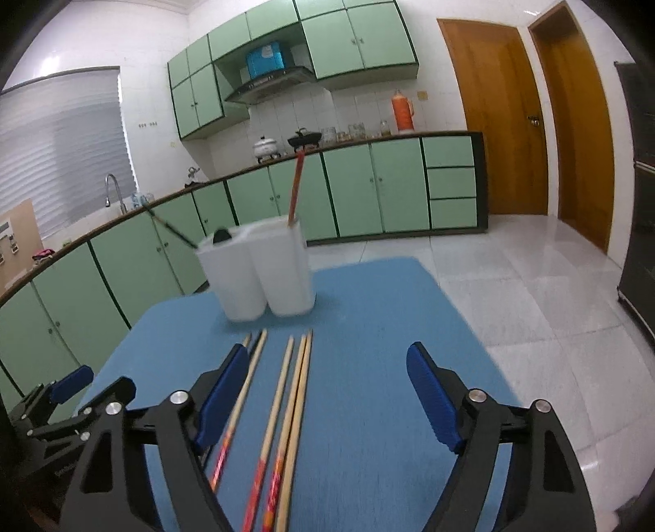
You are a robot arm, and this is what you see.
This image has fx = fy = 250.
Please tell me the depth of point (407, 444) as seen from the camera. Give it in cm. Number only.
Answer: 15.3
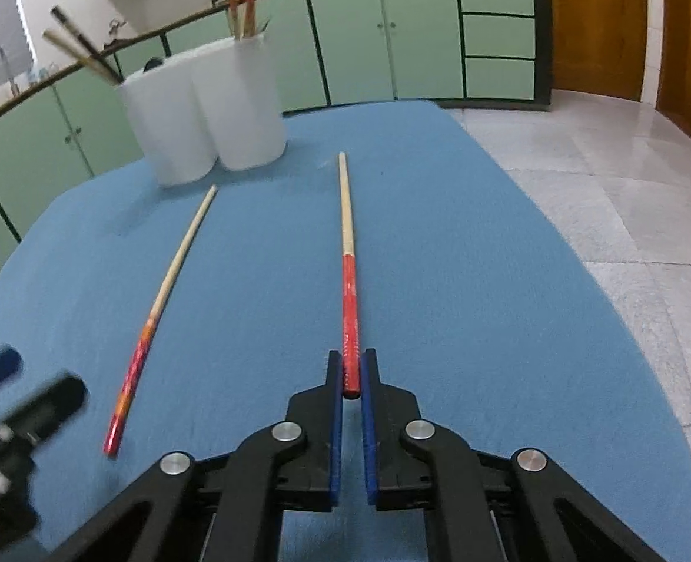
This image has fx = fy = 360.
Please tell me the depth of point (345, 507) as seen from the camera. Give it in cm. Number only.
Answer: 11.2
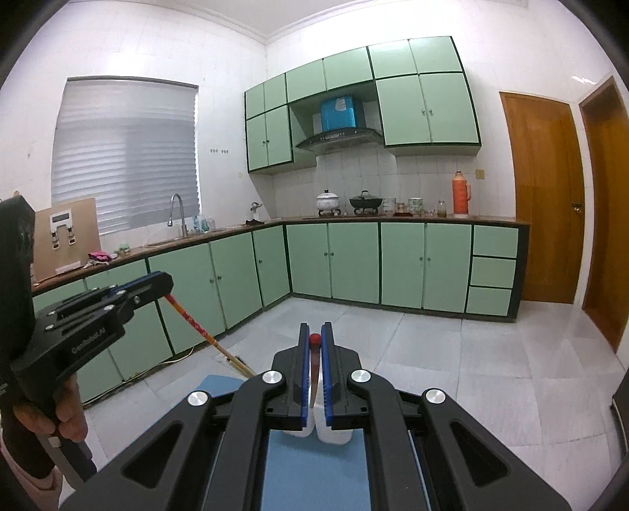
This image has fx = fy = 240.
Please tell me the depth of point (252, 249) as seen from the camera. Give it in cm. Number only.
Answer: 197.1
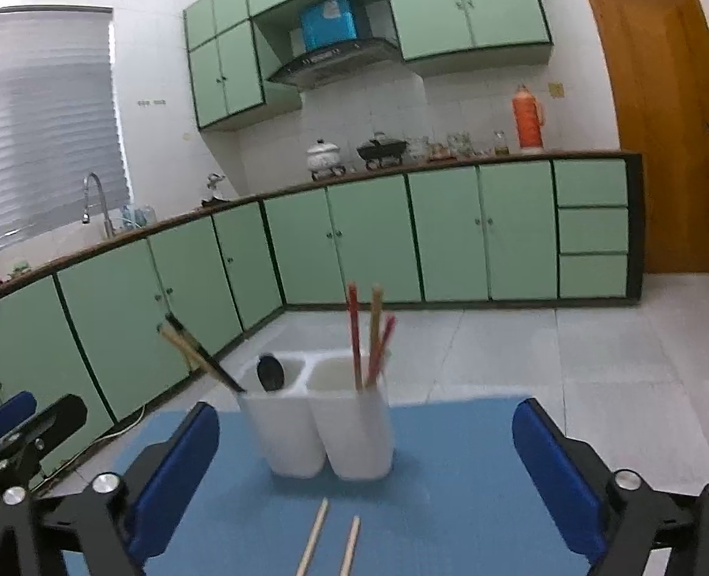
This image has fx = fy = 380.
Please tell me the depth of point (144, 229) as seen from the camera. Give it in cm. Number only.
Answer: 148.6
